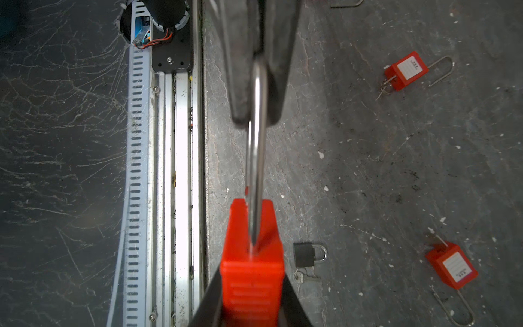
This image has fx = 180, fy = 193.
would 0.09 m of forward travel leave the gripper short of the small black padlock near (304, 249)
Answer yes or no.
yes
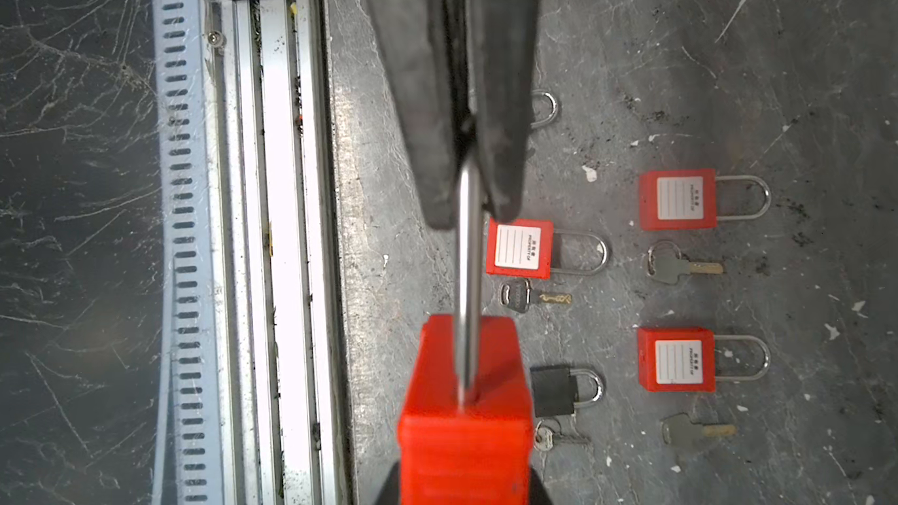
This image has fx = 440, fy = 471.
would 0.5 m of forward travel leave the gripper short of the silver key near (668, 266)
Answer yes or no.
no
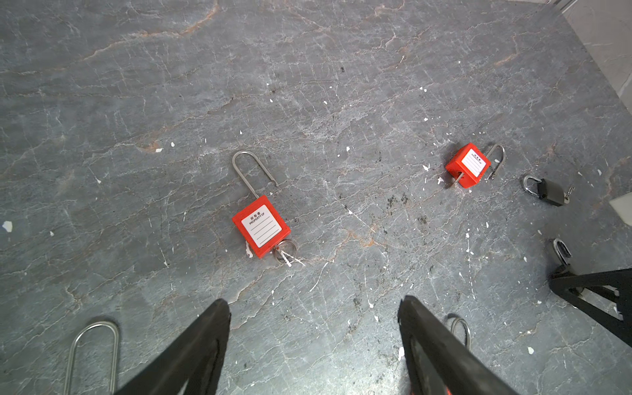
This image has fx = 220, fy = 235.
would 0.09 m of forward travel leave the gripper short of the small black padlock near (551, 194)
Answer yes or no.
yes
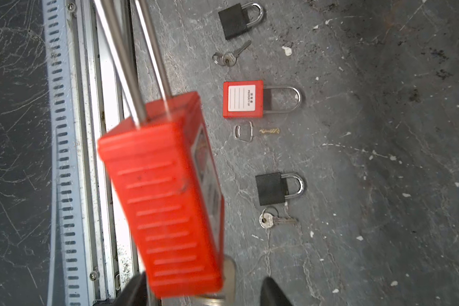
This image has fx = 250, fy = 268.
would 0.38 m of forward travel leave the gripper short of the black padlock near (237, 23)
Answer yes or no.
no
